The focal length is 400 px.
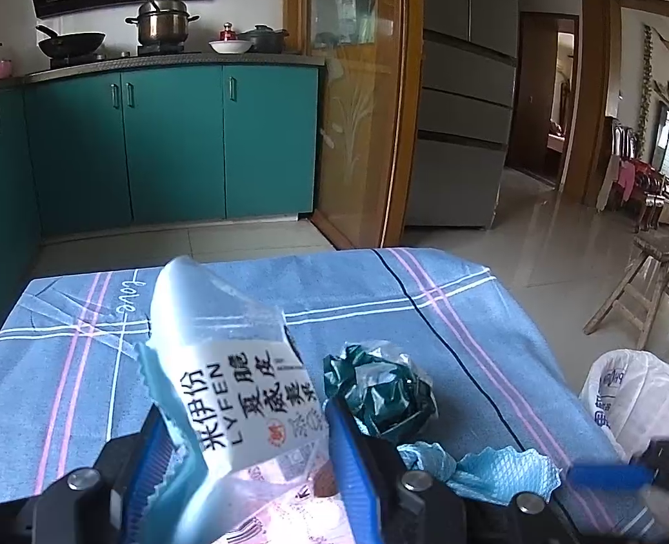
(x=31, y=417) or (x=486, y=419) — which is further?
(x=486, y=419)

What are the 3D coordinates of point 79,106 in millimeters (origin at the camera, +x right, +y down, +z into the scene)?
(-982, -708, 1261)

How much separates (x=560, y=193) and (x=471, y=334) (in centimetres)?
421.8

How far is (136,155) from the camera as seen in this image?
146.5 centimetres

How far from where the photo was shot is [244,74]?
150.0 centimetres

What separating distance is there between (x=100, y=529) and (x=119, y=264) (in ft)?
5.055

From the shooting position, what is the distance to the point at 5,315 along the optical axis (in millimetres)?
950

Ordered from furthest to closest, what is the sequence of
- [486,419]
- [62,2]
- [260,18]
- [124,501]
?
[260,18] > [62,2] > [486,419] > [124,501]

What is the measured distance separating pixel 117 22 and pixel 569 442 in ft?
7.331

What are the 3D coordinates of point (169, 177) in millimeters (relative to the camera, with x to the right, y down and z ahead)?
(-691, -420, 1575)

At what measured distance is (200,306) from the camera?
0.326 ft

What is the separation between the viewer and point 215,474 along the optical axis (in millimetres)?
75

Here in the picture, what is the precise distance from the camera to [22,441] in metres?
0.188

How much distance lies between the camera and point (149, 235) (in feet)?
5.332

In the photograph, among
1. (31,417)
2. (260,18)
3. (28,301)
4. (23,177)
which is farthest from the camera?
(260,18)

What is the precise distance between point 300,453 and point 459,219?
84.26 inches

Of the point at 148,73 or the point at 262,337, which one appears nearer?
the point at 262,337

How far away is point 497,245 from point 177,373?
2174 mm

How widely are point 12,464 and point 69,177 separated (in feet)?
5.216

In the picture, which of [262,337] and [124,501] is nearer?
[124,501]

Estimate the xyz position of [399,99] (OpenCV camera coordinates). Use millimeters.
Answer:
(227, -545, 1173)

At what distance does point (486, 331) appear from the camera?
38.4cm

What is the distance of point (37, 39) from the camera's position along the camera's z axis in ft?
4.305
